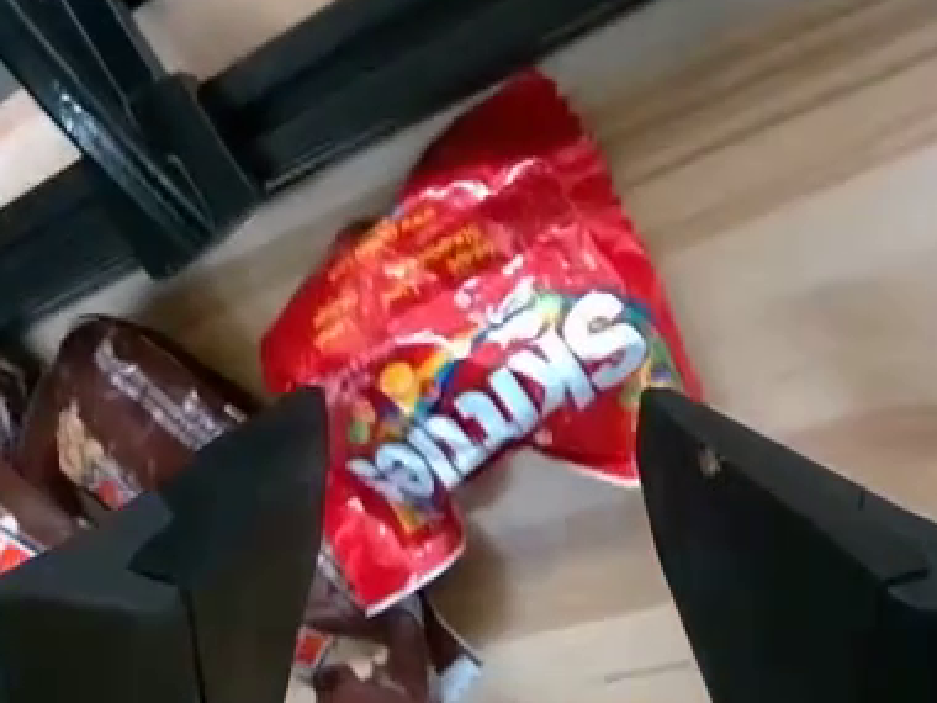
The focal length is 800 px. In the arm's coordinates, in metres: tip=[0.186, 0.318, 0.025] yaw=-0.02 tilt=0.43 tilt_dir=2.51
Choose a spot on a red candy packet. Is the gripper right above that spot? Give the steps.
Red candy packet: pixel (477, 329)
Where the gripper would land: (510, 413)
Gap right in the picture ≈ -0.005 m
Gap up in the picture ≈ 0.013 m
Picture right, in the arm's axes = (cos(yaw), sin(yaw)) = (cos(-0.02), sin(-0.02)) = (1.000, -0.020)
Picture up, in the arm's axes = (-sin(yaw), cos(yaw)) = (0.020, 1.000)
Move = gap right × picture right + gap up × picture up = -0.005 × (1.000, -0.020) + 0.013 × (0.020, 1.000) = (-0.005, 0.013) m
Target = tip + move = (0.186, 0.318) + (-0.005, 0.013) = (0.181, 0.331) m
Distance to move = √((-0.005)² + 0.013²) = 0.014 m
Lined up (within 0.02 m)? 0.014 < 0.02, so yes
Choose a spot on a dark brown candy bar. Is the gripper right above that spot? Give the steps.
Dark brown candy bar: pixel (131, 405)
Where the gripper would land: (510, 413)
Gap right in the picture ≈ -0.068 m
Gap up in the picture ≈ -0.003 m
Picture right, in the arm's axes = (cos(yaw), sin(yaw)) = (cos(-0.02), sin(-0.02)) = (1.000, -0.020)
Picture up, in the arm's axes = (-sin(yaw), cos(yaw)) = (0.020, 1.000)
Move = gap right × picture right + gap up × picture up = -0.068 × (1.000, -0.020) + (-0.003) × (0.020, 1.000) = (-0.068, -0.002) m
Target = tip + move = (0.186, 0.318) + (-0.068, -0.002) = (0.118, 0.316) m
Distance to move = √((-0.068)² + (-0.002)²) = 0.068 m
Lined up (within 0.02 m)? 0.068 ≥ 0.02, so no
